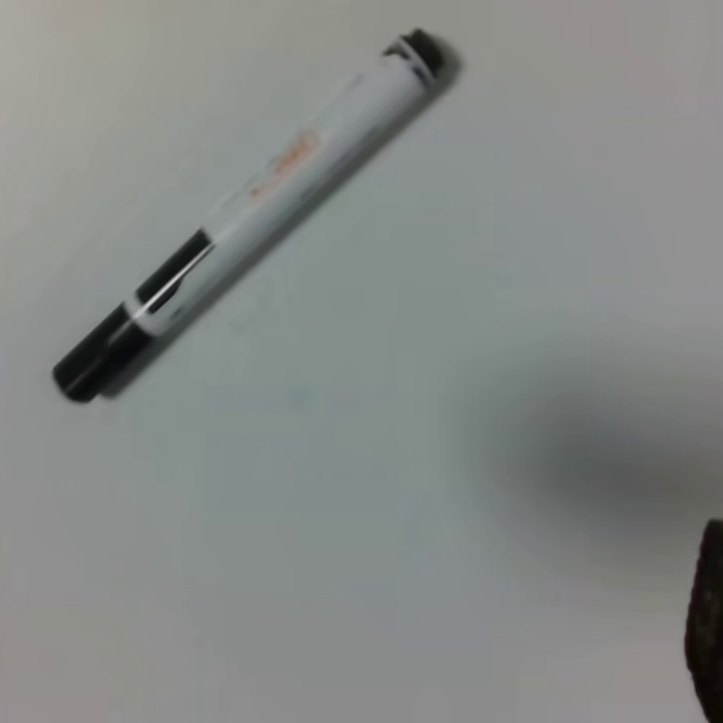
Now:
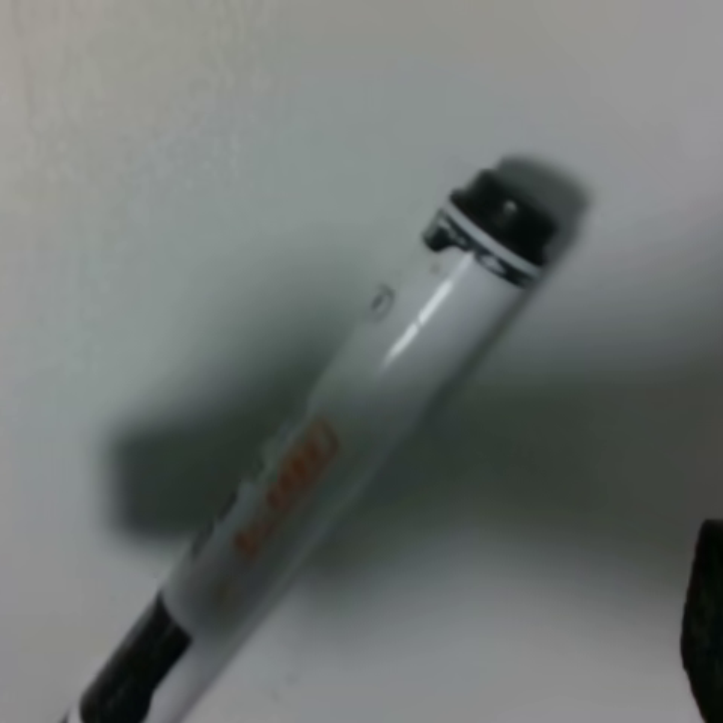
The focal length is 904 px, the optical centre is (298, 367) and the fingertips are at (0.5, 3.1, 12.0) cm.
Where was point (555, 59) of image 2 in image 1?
out of view
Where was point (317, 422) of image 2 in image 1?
[307, 132]
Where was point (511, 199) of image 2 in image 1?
[425, 39]
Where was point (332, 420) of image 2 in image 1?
[317, 130]
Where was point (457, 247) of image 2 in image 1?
[398, 54]
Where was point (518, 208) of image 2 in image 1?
[428, 44]
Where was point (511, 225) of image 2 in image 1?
[424, 49]
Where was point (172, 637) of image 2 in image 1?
[201, 243]
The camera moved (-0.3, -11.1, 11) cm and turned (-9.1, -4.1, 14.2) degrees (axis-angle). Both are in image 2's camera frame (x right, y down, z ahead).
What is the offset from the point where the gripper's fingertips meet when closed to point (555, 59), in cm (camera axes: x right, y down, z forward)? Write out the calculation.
Same point in image 1: out of view, so can't triangulate
Depth ≈ 11.7 cm
Right of the camera = (x - centre x) · depth / focal length = (555 - 298) · 11.7 / 904 = 3.3 cm
Down from the camera = (y - centre y) · depth / focal length = (59 - 367) · 11.7 / 904 = -4.0 cm
Offset = (right, down, depth) - fingertips = (3.3, -4.0, 11.7) - (0.5, 3.1, 12.0) = (2.8, -7.1, -0.3) cm
Between the fingers? no
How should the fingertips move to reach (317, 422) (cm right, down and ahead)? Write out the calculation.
Same point in image 1: (307, 132)
Lens distortion: small
Without the rotation = (307, 132) rotated by (9.1, 4.1, -14.2) degrees = (294, -31)
Shift in y = -31 - 422 = -453 px
Pixels from centre = -31 - 367 = -398 px
Depth = (focal length · move down - pixels from centre · move ahead) / shift = (904 · (-11.1) - (-398) · 11) / (-453) = (-10034.4 - (-4378)) / (-453) = -5656.4 / (-453) = 12.5 cm
Right of the camera = (x - centre x) · depth / focal length = (317 - 298) · 12.5 / 904 = 0.3 cm
Down from the camera = (y - centre y) · depth / focal length = (422 - 367) · 12.5 / 904 = 0.8 cm
Offset = (right, down, depth) - fingertips = (0.3, 0.8, 12.5) - (0.5, 3.1, 12.0) = (-0.2, -2.3, 0.5) cm
Between the fingers? no
